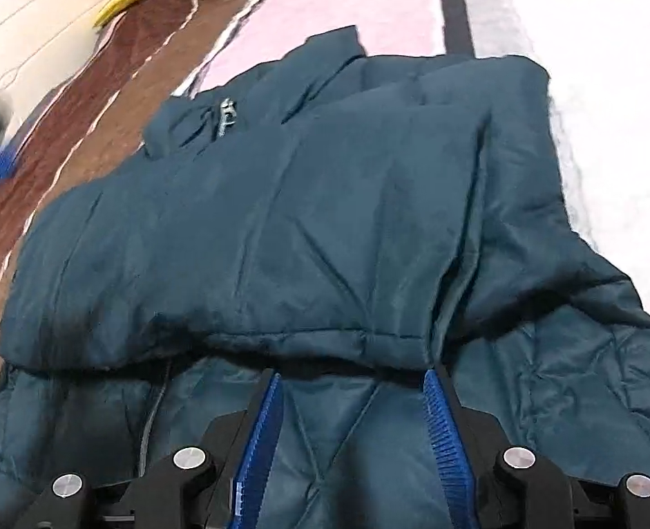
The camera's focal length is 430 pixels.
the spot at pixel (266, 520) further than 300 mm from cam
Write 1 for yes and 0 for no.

0

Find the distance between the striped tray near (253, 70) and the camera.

not visible

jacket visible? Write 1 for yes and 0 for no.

1

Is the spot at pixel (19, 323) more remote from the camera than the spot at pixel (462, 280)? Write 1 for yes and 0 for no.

1

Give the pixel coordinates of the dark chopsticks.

dark chopsticks not visible

